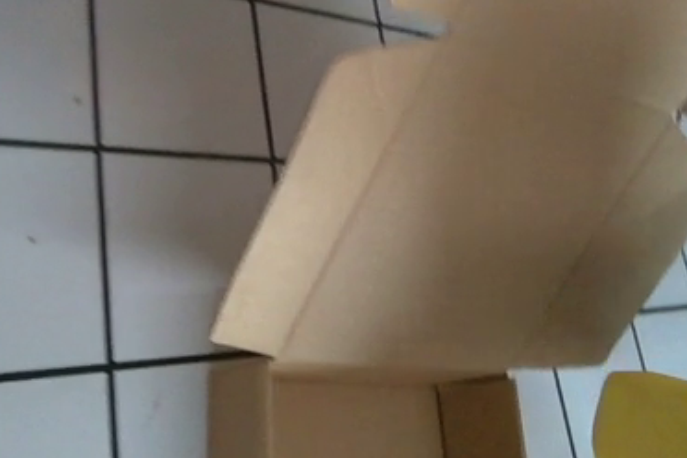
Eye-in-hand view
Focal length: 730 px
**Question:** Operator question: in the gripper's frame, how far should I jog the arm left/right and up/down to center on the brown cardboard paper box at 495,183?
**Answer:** right by 89 millimeters and down by 72 millimeters

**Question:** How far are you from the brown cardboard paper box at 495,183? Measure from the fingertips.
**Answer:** approx 217 millimeters

